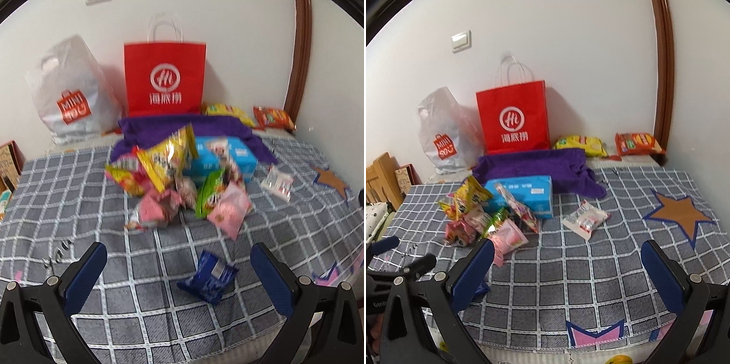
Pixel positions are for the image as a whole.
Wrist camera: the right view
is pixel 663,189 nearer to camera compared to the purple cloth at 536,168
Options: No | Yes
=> Yes
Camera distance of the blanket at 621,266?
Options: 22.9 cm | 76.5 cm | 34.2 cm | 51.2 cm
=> 22.9 cm
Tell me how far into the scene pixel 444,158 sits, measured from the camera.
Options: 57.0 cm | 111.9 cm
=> 57.0 cm
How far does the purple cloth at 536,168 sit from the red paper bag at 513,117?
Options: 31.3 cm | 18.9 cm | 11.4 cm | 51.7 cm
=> 18.9 cm
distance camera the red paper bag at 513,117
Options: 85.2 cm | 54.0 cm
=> 54.0 cm
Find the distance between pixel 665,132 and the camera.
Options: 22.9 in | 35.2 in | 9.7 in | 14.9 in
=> 22.9 in
